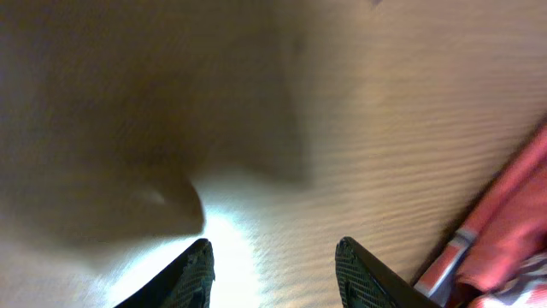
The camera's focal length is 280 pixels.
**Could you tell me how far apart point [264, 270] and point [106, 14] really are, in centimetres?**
It comes to 10.7 centimetres.

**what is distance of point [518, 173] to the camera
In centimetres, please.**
Estimated at 16.1 centimetres.

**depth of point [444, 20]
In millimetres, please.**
Roughly 120 millimetres from the viewpoint.

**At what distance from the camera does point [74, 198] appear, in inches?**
Depth: 3.4 inches.

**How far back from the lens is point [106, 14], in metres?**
It's about 0.077 metres away.

